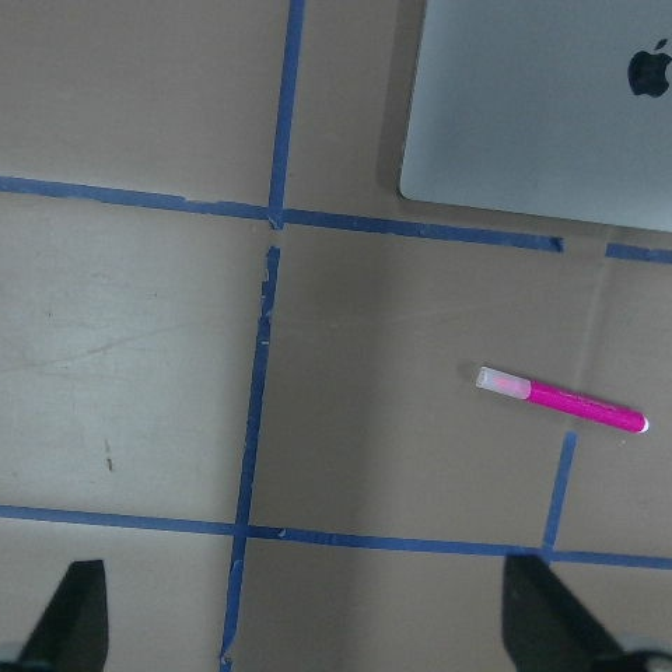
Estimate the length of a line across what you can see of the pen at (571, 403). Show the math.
Physical size ~ 13.9 cm
Endpoints: (478, 375), (648, 426)
Size in pixels = sqrt((648 - 478)**2 + (426 - 375)**2) = 177 px
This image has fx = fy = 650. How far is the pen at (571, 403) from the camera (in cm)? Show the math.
Distance = focal length * physical size / size in pixels = 650 * 13.9 / 177 = 51.0 cm
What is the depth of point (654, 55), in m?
0.429
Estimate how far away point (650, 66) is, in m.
0.431
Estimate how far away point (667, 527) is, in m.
0.512
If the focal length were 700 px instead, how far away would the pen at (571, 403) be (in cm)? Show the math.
Distance = focal length * physical size / size in pixels = 700 * 13.9 / 177 = 55.0 cm
